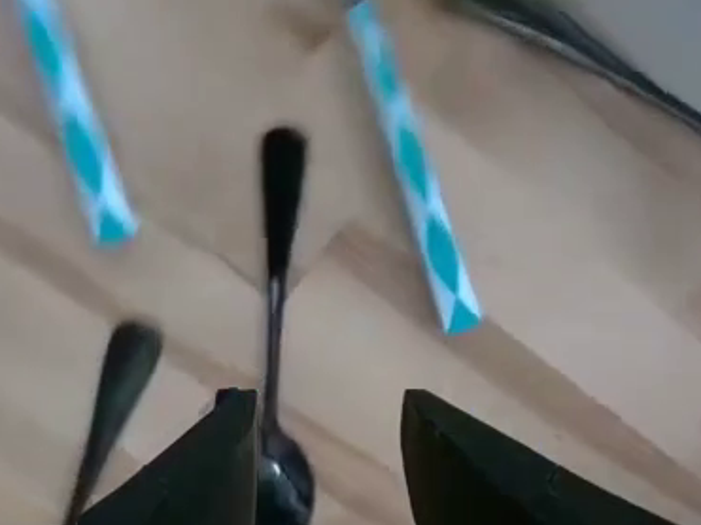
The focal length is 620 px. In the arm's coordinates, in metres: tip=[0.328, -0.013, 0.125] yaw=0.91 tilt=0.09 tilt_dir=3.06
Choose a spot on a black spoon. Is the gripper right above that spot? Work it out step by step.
Black spoon: at (274, 321)
Where the gripper would land: (331, 271)
Gap right in the image ≈ -0.021 m
Gap up in the image ≈ -0.019 m
Image right, in the arm's axes = (cos(yaw), sin(yaw)) = (cos(0.91), sin(0.91)) = (0.614, 0.790)
Image up, in the arm's axes = (-sin(yaw), cos(yaw)) = (-0.790, 0.614)
Move = gap right × image right + gap up × image up = -0.021 × (0.614, 0.790) + (-0.019) × (-0.790, 0.614) = (0.002, -0.028) m
New position = tip + move = (0.328, -0.013) + (0.002, -0.028) = (0.330, -0.041) m
Distance to move = √(0.002² + (-0.028)²) = 0.028 m
Lined up (within 0.02 m)? 0.028 ≥ 0.02, so no
